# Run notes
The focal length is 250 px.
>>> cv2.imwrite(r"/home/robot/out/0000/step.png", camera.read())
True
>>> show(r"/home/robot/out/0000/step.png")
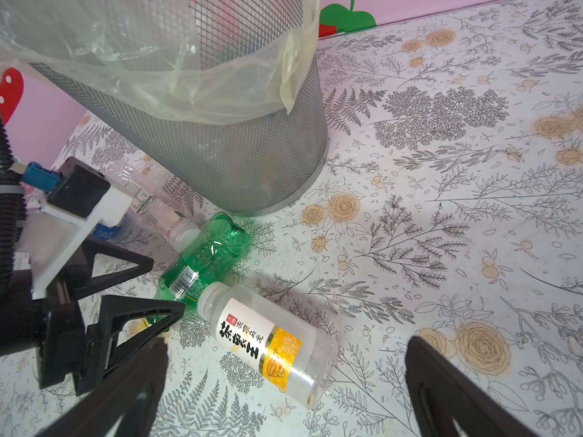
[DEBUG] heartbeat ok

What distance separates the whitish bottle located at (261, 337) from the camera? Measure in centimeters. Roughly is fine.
22 cm

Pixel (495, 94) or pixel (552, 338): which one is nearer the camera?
pixel (552, 338)

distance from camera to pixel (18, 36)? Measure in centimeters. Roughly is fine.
11 cm

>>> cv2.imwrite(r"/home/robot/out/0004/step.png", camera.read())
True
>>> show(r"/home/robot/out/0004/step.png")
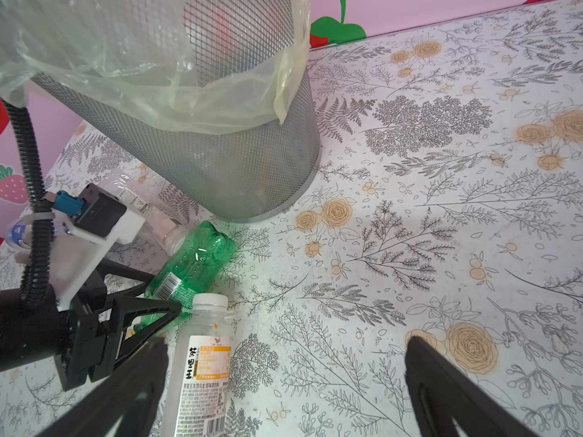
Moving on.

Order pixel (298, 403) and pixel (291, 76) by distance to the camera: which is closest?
pixel (291, 76)

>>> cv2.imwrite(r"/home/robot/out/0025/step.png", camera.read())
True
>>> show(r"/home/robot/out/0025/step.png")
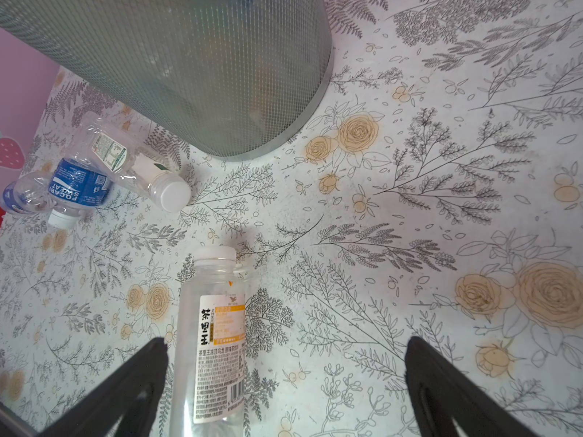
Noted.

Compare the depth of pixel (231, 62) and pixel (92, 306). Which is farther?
pixel (92, 306)

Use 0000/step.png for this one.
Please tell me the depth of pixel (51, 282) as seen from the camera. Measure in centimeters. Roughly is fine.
18 cm

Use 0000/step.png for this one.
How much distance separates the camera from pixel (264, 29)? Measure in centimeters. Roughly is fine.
16 cm

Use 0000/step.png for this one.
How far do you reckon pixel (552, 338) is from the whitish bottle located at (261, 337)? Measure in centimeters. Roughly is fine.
24 cm

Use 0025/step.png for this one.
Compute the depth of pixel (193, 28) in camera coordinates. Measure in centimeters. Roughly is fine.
14 cm

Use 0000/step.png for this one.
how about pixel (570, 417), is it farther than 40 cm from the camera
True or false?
false

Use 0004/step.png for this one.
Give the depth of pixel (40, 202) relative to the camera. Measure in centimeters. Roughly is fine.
17 cm

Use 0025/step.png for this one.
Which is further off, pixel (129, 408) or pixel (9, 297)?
pixel (9, 297)

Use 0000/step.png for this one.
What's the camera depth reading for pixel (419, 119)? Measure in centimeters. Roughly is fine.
33 cm

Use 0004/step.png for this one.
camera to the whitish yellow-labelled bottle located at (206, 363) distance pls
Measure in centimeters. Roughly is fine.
24 cm

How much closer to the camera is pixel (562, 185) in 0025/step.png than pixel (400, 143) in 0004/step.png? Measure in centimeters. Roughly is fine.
16 cm

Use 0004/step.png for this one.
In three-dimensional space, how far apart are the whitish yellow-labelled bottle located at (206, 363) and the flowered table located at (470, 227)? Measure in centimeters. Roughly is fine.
30 cm

